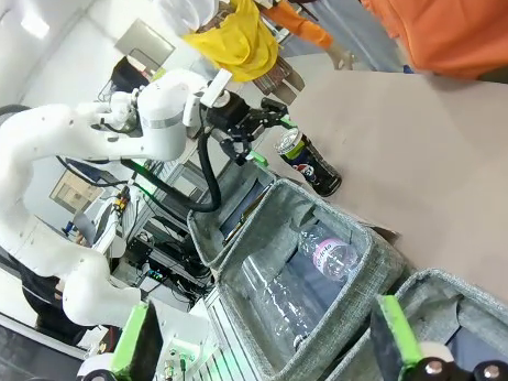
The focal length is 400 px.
To grasp the black can at 307,161, the gripper must open about 49 mm.
The black can at 307,161 has a depth from the camera of 688 mm.
Physically, the black can at 307,161 is about 141 mm in length.
